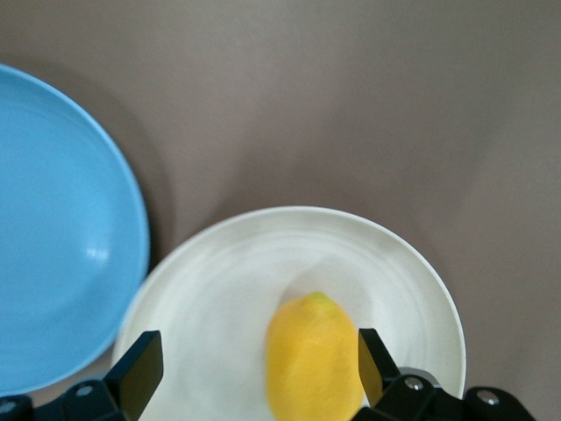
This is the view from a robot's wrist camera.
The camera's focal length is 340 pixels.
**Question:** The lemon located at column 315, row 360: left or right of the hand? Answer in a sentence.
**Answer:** The lemon located at column 315, row 360 is positioned to the gripper's right.

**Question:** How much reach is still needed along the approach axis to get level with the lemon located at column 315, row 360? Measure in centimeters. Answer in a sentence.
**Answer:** In the gripper's forward direction, the gap from the tips to the lemon located at column 315, row 360 measures 2.2 cm.

